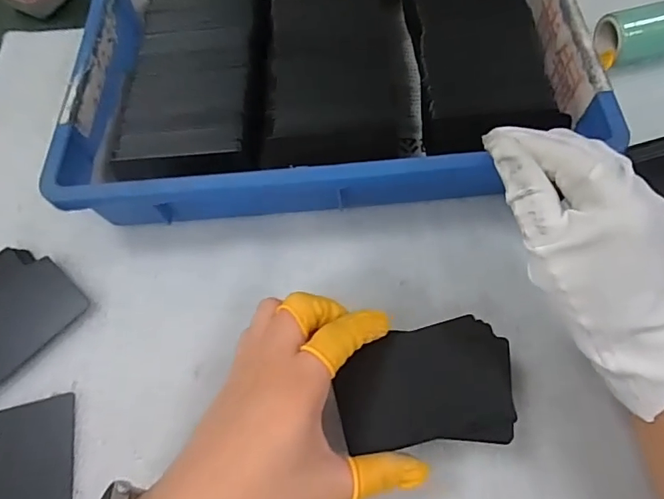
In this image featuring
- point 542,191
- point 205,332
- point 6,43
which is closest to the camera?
point 542,191

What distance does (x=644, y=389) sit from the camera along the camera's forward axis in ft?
0.722

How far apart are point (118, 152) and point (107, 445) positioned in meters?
0.183

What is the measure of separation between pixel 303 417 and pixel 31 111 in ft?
1.293

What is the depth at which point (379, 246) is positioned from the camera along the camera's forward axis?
34.5 cm

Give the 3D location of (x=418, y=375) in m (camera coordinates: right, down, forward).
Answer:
(0.047, 0.068, 0.261)

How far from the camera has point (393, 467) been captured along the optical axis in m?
0.240

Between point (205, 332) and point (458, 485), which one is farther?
point (205, 332)

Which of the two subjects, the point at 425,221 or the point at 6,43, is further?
the point at 6,43

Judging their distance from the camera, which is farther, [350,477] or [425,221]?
[425,221]

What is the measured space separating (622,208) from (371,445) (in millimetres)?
166

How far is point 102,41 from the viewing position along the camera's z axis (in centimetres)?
37.4

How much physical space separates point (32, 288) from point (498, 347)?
306 mm

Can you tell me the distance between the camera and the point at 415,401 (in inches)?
10.15

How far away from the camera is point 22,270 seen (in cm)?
35.3

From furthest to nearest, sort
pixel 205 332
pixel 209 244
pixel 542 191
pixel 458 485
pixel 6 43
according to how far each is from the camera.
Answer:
pixel 6 43 > pixel 209 244 > pixel 205 332 > pixel 458 485 > pixel 542 191

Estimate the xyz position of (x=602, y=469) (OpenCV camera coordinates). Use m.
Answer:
(0.151, 0.122, 0.262)

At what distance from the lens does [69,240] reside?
37.0cm

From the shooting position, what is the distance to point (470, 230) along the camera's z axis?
13.39 inches

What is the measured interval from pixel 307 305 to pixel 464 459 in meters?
0.132

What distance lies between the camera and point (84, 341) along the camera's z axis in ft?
1.099

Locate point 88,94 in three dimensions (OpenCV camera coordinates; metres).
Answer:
(-0.172, -0.111, 0.353)
